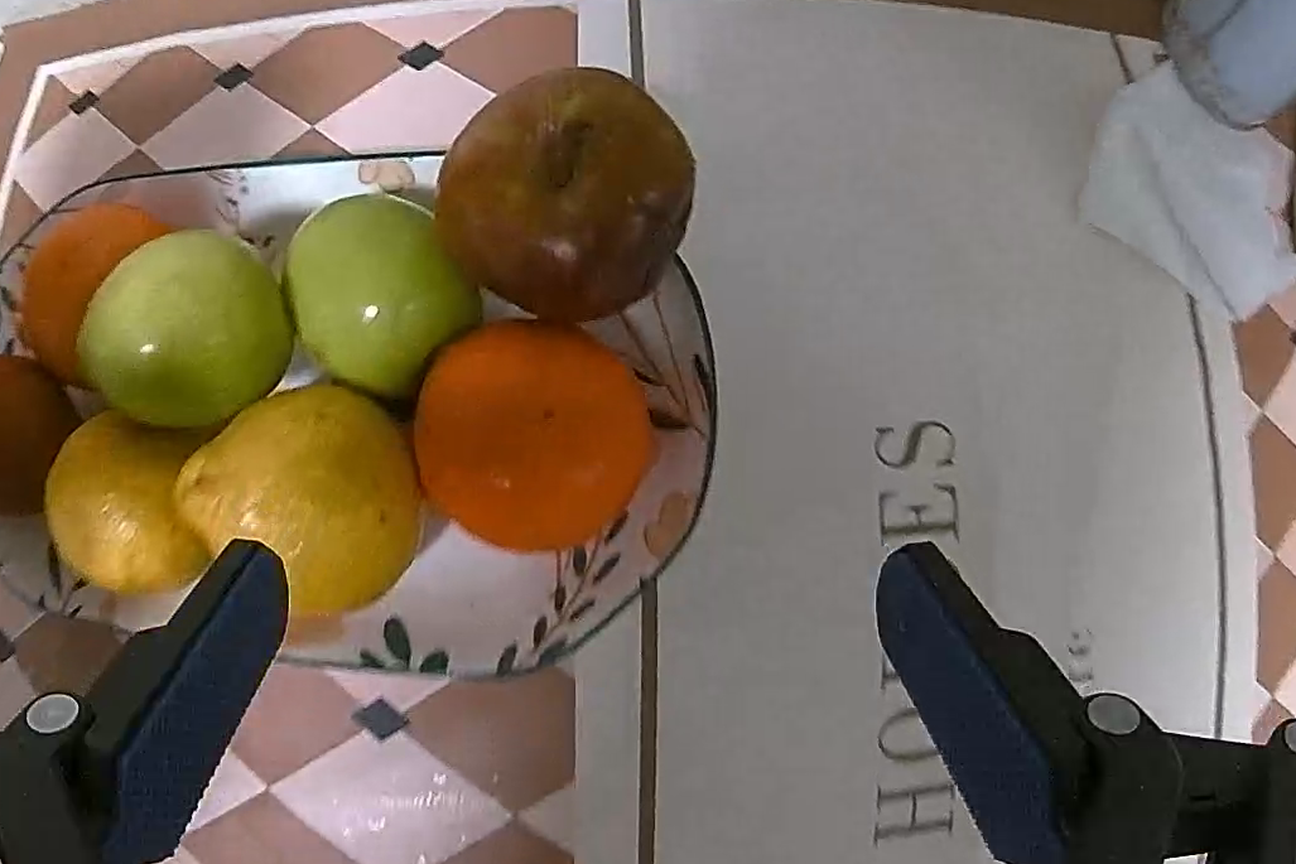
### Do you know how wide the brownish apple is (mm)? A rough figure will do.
60

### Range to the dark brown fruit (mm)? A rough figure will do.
191

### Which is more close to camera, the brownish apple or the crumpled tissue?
brownish apple

